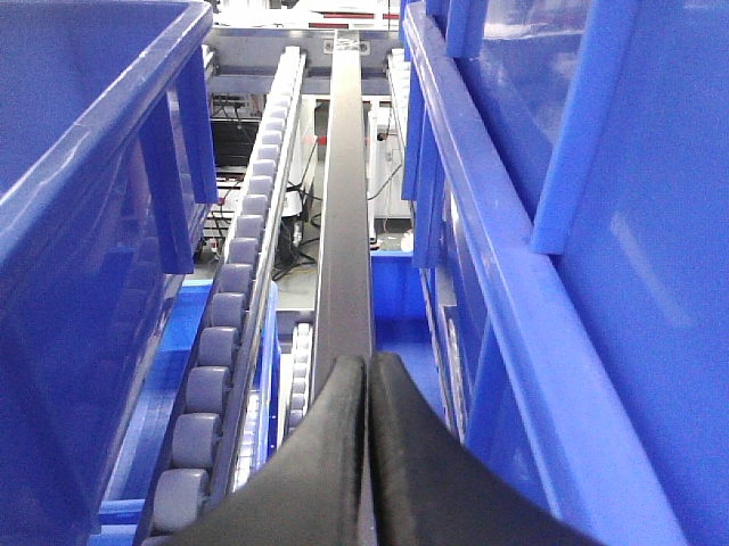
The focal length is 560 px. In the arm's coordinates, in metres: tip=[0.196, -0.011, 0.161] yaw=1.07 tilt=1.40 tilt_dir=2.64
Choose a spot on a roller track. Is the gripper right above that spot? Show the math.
Roller track: at (216, 330)
Spot straight below the gripper: (363, 399)
Gap right in the picture ≈ -0.089 m
Gap up in the picture ≈ 0.213 m
Picture right, in the arm's axes = (cos(yaw), sin(yaw)) = (cos(1.07), sin(1.07)) = (0.480, 0.877)
Picture up, in the arm's axes = (-sin(yaw), cos(yaw)) = (-0.877, 0.480)
Move = gap right × picture right + gap up × picture up = -0.089 × (0.480, 0.877) + 0.213 × (-0.877, 0.480) = (-0.230, 0.024) m
New position = tip + move = (0.196, -0.011) + (-0.230, 0.024) = (-0.034, 0.013) m
Length of the move = √((-0.230)² + 0.024²) = 0.231 m
Lined up (within 0.02 m)? 0.231 ≥ 0.02, so no
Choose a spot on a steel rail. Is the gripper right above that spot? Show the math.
Steel rail: at (342, 228)
Spot straight below the gripper: (363, 399)
Gap right in the picture ≈ -0.009 m
Gap up in the picture ≈ 0.317 m
Picture right, in the arm's axes = (cos(yaw), sin(yaw)) = (cos(1.07), sin(1.07)) = (0.480, 0.877)
Picture up, in the arm's axes = (-sin(yaw), cos(yaw)) = (-0.877, 0.480)
Move = gap right × picture right + gap up × picture up = -0.009 × (0.480, 0.877) + 0.317 × (-0.877, 0.480) = (-0.282, 0.144) m
New position = tip + move = (0.196, -0.011) + (-0.282, 0.144) = (-0.086, 0.133) m
Length of the move = √((-0.282)² + 0.144²) = 0.317 m
Lined up (within 0.02 m)? 0.317 ≥ 0.02, so no
